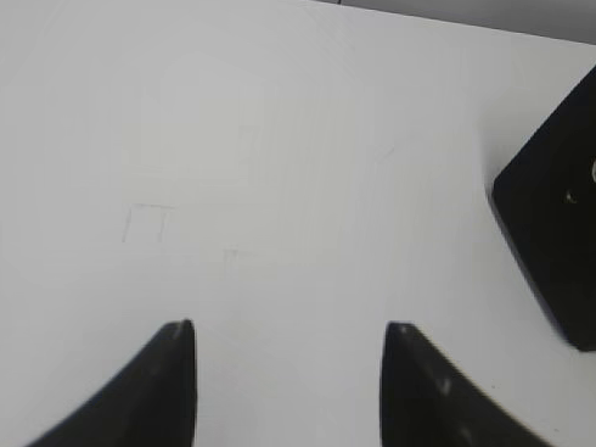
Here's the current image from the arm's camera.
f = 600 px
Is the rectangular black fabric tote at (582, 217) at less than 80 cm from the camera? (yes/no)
yes
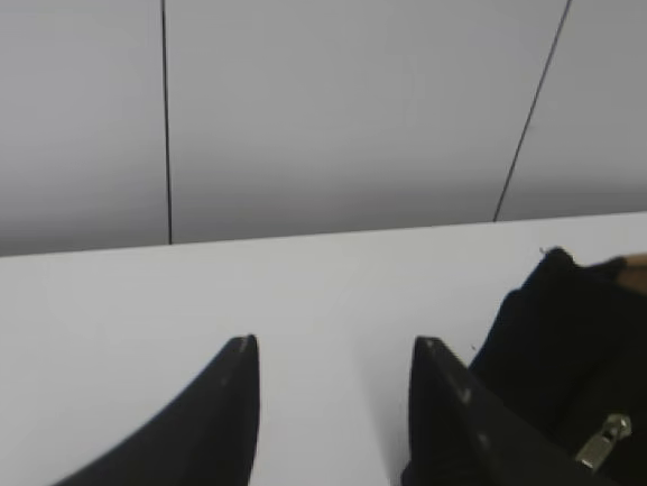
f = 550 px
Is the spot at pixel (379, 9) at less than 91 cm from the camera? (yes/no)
yes
